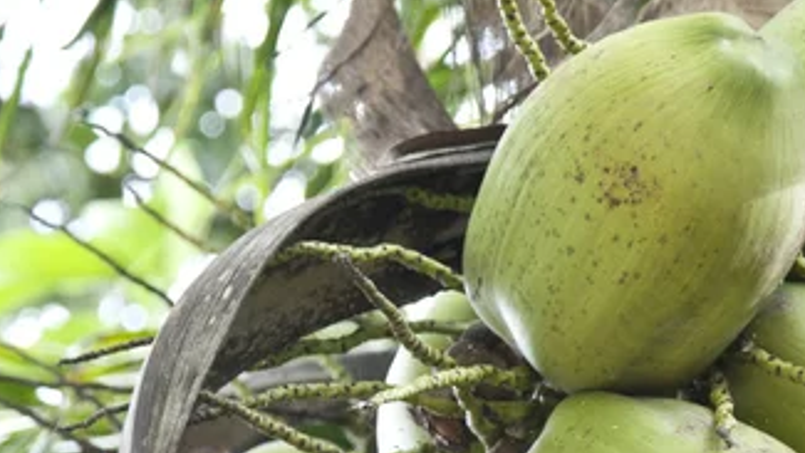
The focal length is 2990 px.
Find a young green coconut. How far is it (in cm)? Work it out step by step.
Position in the image: (645, 204)
Opposite edges: (531, 362), (764, 40)
Span in pixels = √((764 − 531)² + (362 − 40)²) = 397 px
True span ≈ 20.7 cm
Depth = focal length × true span ÷ span in pixels = 2990 × 20.7 ÷ 397 = 155.9 cm
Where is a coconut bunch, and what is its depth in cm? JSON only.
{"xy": [652, 439], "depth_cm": 155.4}
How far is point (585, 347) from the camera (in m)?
1.574
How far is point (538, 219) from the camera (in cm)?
157.2
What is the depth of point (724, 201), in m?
1.540
